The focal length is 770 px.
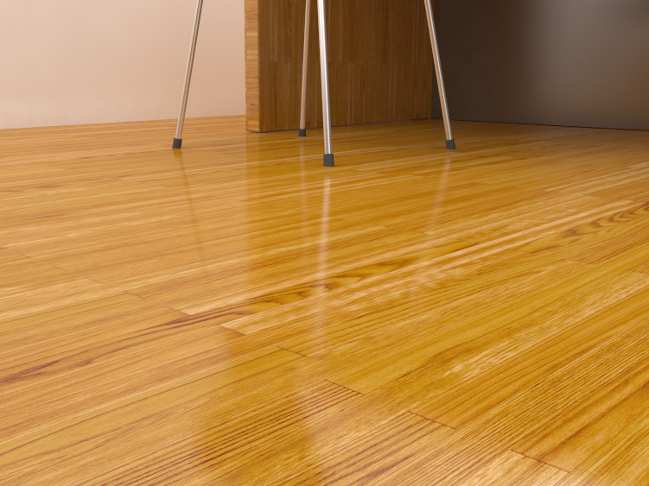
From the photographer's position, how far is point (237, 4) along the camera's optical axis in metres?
2.48

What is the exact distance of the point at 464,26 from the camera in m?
2.24

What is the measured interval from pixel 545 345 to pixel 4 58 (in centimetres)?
185

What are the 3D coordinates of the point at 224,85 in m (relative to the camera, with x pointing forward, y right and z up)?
(2.49, -0.33, 0.52)

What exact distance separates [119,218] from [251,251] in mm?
210

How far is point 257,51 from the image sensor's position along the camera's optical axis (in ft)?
5.94

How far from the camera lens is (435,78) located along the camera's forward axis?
2343 mm

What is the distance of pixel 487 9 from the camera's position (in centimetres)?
219

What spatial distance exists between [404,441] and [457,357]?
0.11 meters

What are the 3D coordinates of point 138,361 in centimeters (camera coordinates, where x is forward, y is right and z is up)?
(42, -10, -7)

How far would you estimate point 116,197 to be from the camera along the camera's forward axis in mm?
943

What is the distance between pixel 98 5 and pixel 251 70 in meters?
0.59

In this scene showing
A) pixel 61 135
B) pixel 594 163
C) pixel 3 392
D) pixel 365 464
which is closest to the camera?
pixel 365 464

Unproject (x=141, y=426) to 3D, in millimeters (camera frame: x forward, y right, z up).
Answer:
(346, -83, -83)

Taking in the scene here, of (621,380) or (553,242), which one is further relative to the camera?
(553,242)

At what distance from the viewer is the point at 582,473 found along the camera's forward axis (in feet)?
1.02

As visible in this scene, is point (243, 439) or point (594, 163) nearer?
point (243, 439)

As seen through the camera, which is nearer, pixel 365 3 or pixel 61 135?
pixel 61 135

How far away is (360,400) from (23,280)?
0.32 meters

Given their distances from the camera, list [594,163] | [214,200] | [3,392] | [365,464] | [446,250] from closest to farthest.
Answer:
1. [365,464]
2. [3,392]
3. [446,250]
4. [214,200]
5. [594,163]

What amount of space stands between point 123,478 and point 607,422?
0.22 meters

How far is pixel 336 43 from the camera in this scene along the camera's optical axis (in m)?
2.01

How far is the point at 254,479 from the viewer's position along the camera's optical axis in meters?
0.30
